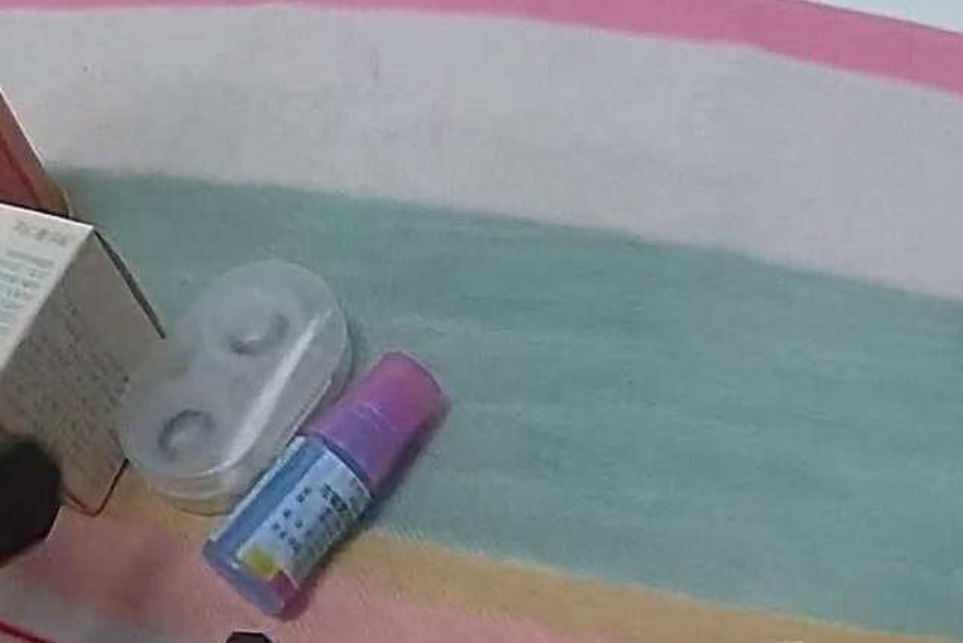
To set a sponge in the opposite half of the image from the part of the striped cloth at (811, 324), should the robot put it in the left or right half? Left.
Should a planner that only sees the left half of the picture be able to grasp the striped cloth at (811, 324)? No.
